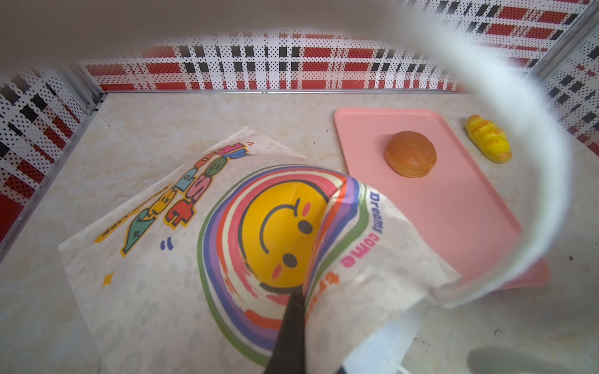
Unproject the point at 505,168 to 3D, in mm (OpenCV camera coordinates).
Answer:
(425, -34, 441)

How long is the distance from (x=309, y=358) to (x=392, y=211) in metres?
0.074

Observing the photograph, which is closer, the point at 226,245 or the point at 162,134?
the point at 226,245

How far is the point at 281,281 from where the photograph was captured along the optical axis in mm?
111

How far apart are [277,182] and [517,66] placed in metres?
0.868

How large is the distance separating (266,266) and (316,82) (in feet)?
1.841

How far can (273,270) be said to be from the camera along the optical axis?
11.5 cm

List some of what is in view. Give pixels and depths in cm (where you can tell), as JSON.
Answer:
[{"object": "brown bun", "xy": [409, 153], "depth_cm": 37.8}, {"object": "pink tray", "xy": [454, 210], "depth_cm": 36.4}, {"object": "yellow loaf", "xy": [487, 139], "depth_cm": 44.8}, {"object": "paper bag", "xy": [139, 291]}]

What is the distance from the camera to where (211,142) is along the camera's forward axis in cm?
41.1

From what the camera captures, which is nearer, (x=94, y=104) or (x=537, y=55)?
(x=94, y=104)

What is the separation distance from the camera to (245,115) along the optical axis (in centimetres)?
46.3

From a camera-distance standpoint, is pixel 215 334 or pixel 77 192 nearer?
pixel 215 334

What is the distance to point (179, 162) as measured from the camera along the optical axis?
0.374m

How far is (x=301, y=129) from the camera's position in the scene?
17.89 inches

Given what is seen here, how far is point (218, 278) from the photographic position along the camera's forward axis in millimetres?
124

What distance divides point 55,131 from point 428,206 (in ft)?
2.368

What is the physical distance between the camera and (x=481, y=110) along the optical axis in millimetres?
562

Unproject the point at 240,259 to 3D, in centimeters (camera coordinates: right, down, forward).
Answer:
(-3.7, 4.1, 12.4)
